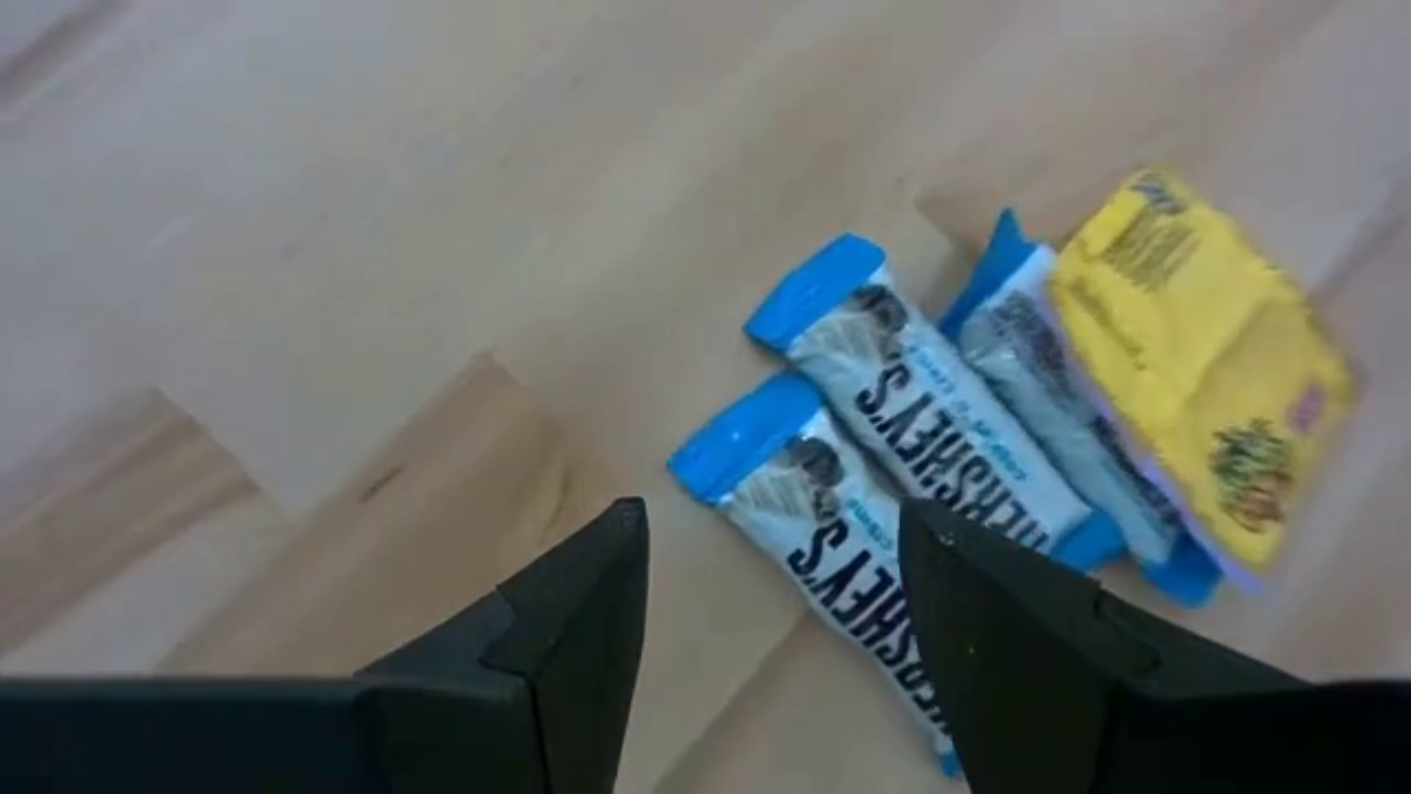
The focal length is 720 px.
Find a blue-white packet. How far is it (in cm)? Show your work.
Location: (913, 404)
Opposite edges: (794, 271), (1087, 567)
Span in the image = √((1087 - 794)² + (567 - 271)²) = 416 px
True span ≈ 9.1 cm
Distance = focal length × true span / span in the image = 720 × 9.1 / 416 = 15.8 cm
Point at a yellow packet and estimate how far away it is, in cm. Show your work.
Location: (1213, 360)
Opposite edges: (1103, 208), (1305, 489)
Span in the image = √((1305 - 1103)² + (489 - 208)²) = 346 px
True span ≈ 8.0 cm
Distance = focal length × true span / span in the image = 720 × 8.0 / 346 = 16.6 cm
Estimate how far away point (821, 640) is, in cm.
15.2
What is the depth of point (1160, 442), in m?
0.151
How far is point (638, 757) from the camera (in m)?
0.143
